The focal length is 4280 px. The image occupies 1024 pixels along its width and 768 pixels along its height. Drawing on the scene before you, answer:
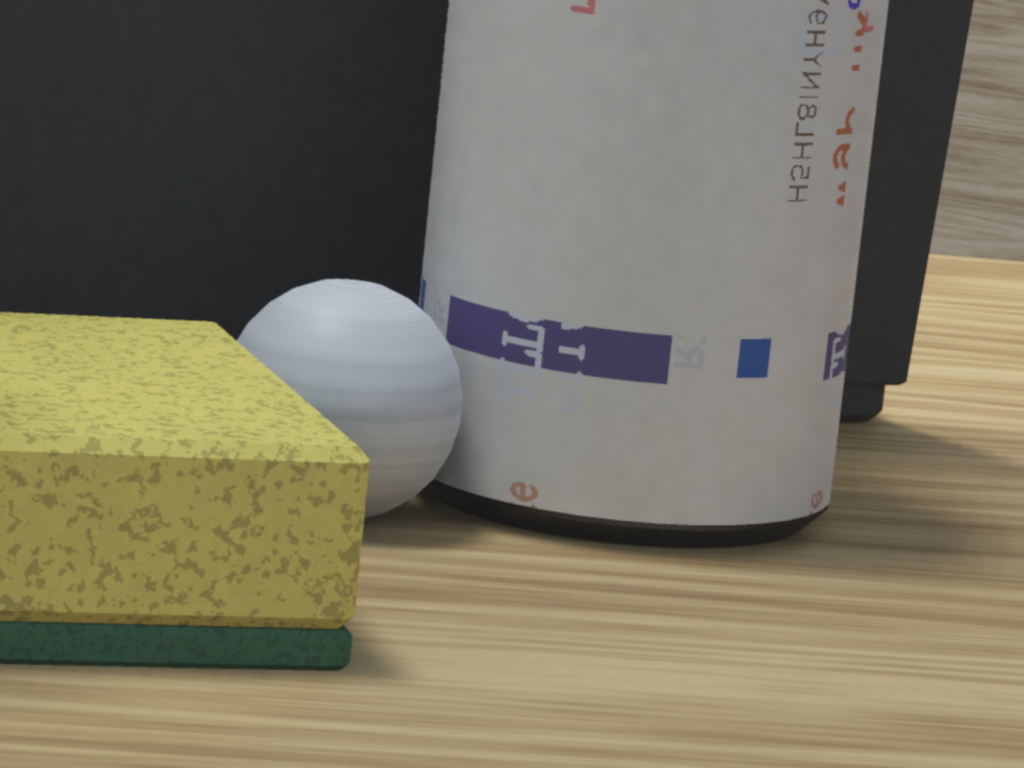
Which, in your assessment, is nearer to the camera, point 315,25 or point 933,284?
point 315,25

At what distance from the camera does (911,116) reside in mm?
819

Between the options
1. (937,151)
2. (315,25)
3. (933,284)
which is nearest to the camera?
(315,25)

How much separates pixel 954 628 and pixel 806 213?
7.6cm

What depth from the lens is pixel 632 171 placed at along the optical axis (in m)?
0.694

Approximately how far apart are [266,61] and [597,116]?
7.9 cm

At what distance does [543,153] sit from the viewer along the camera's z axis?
0.699 meters

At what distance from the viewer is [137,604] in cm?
60.1

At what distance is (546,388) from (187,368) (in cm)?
7.6

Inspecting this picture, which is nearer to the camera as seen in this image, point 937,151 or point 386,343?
point 386,343

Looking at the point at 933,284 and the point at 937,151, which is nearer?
the point at 937,151

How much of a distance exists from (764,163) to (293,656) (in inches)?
5.38

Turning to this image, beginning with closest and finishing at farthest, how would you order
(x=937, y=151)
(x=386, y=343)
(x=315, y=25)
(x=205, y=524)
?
(x=205, y=524), (x=386, y=343), (x=315, y=25), (x=937, y=151)

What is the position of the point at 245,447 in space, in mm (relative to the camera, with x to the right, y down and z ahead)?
(-38, 9, 602)

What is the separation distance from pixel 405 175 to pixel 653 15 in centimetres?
9.2

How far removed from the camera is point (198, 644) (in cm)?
60.5

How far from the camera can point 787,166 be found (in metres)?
0.700

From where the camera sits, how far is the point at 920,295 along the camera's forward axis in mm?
833

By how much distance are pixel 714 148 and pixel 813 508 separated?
0.069 metres

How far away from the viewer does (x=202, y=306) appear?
755mm

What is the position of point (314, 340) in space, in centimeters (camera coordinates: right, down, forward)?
(-3.2, -0.7, 68.9)

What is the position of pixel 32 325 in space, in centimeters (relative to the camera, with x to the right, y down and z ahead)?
(-7.6, -0.9, 67.4)

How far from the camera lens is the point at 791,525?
2.362ft
